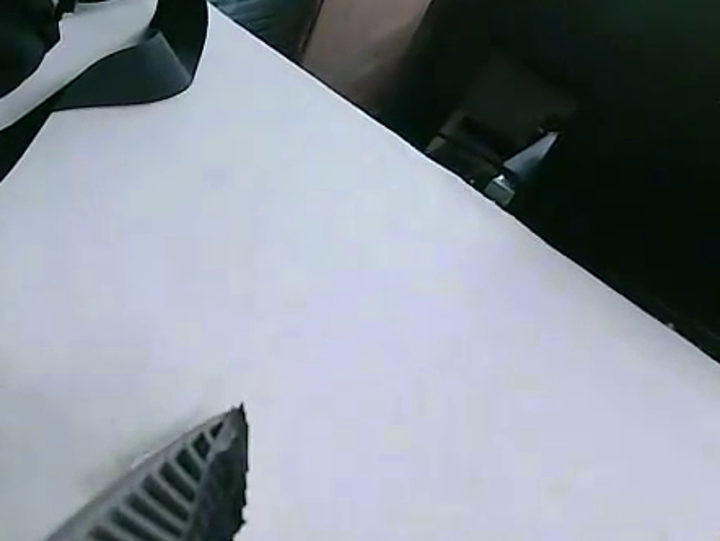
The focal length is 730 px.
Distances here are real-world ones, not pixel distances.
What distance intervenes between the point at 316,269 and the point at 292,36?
764 millimetres

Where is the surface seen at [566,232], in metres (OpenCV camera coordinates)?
(0.194, -0.036, 0.713)

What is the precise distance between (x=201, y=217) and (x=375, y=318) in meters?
0.100

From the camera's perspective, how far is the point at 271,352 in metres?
0.320

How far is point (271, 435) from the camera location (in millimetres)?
290

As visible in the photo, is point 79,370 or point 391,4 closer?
point 79,370

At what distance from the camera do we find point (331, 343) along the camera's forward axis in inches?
13.40

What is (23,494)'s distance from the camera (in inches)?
9.09

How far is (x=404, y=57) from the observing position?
54.61 inches

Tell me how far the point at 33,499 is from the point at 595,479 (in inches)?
9.84

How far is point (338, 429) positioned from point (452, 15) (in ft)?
4.775

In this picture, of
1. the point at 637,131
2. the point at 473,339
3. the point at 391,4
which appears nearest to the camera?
the point at 473,339

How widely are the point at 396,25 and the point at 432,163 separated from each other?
0.828 m

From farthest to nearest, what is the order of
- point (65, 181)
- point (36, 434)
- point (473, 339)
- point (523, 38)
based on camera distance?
point (523, 38) > point (473, 339) > point (65, 181) > point (36, 434)

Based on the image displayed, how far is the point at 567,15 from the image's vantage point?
1516mm

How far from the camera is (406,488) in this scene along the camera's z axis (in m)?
0.302

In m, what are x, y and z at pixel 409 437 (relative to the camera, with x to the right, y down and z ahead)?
(0.021, 0.073, 0.322)

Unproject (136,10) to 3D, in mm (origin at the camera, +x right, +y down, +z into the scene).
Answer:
(-140, -162, 452)

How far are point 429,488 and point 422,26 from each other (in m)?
1.189

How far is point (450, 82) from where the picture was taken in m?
1.678

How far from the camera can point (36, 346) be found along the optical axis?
0.885ft

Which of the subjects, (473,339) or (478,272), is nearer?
(473,339)
